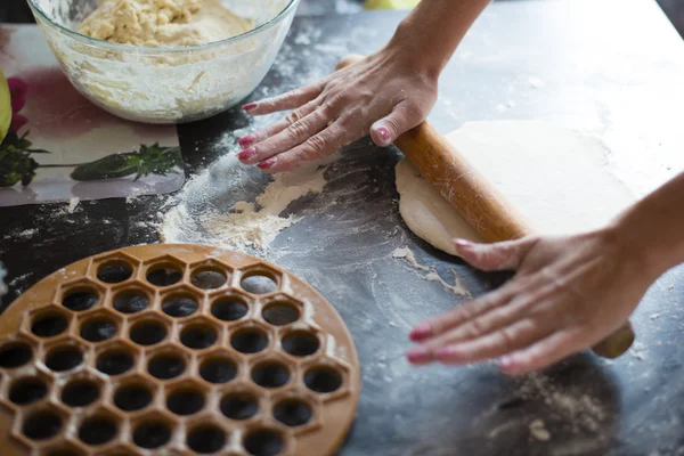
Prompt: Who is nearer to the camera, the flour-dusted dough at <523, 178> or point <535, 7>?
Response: the flour-dusted dough at <523, 178>

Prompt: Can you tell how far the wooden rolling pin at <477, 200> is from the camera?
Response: approximately 808 mm

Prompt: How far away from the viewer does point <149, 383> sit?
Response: approximately 707 mm

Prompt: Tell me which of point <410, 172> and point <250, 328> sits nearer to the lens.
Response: point <250, 328>

